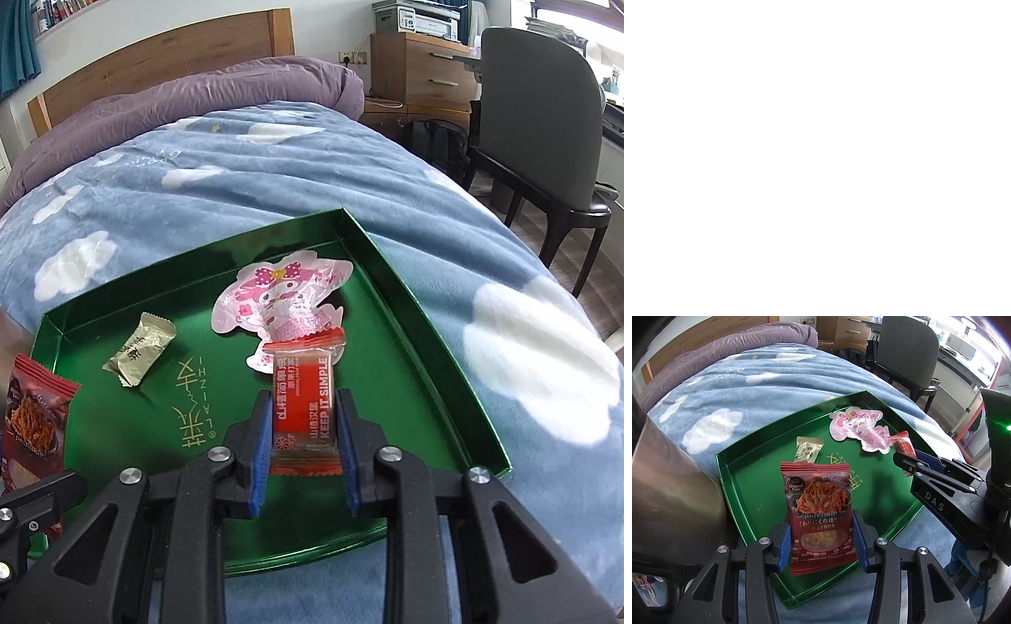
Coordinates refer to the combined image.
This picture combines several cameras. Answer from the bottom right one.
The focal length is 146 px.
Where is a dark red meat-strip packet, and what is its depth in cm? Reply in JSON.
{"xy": [819, 505], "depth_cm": 10.6}
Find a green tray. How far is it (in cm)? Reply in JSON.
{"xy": [734, 486], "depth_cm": 18.3}
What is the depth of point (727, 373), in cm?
37.2
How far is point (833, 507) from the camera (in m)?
0.11
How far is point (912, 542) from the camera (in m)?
0.15
